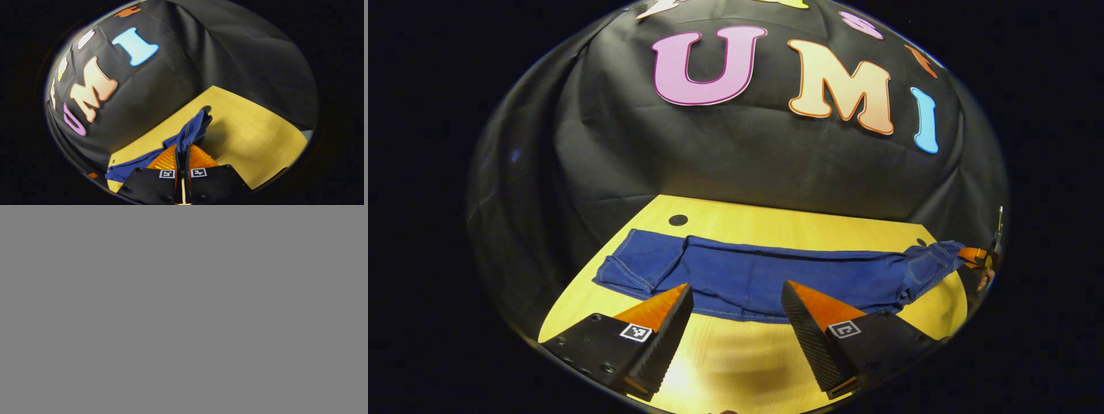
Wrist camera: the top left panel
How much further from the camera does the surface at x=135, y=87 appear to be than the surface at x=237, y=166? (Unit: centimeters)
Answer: 34.3 cm.
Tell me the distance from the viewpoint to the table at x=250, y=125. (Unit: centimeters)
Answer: 21.1 cm.
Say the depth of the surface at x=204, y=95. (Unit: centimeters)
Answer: 51.6 cm.
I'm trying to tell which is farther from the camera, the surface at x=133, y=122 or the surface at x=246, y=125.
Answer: The surface at x=133, y=122.
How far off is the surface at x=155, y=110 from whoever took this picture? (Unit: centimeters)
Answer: 55.0 cm.
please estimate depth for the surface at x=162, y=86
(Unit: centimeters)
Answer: 52.3 cm.
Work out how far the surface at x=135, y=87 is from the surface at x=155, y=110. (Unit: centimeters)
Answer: 20.0 cm.
